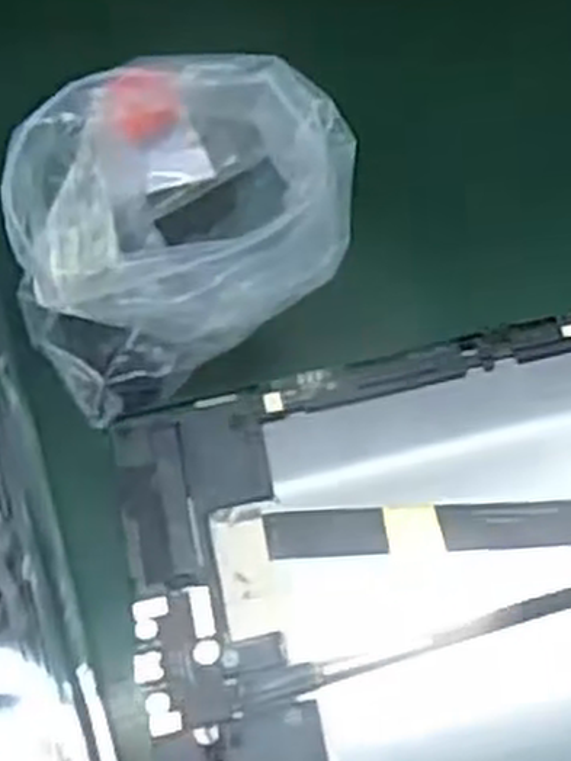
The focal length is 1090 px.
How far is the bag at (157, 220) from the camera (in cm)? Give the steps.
Edges: (162, 56), (162, 403)
Actual span: about 11.0 cm
Apparent span = 403 - 56 = 347 px
Distance = focal length * actual span / apparent span = 1090 * 11.0 / 347 = 34.6 cm
